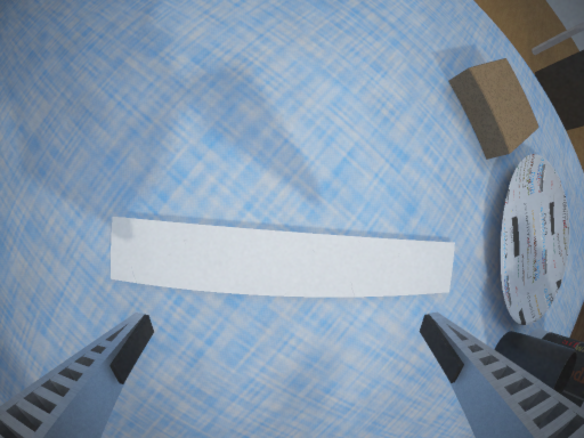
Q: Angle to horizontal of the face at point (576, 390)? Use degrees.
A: 90
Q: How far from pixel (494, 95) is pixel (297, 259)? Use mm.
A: 159
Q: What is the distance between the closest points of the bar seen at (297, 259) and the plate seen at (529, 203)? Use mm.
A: 38
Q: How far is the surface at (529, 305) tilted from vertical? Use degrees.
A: 69
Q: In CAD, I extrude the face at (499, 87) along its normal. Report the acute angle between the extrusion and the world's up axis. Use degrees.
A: 0
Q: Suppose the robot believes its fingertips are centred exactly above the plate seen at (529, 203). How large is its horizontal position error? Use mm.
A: 211
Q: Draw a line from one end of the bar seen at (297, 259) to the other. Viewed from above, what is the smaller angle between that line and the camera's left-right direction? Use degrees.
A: 5
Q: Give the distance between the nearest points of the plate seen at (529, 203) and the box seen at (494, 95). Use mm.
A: 14
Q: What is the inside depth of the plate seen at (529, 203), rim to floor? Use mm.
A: 9
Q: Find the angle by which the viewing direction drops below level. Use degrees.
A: 80
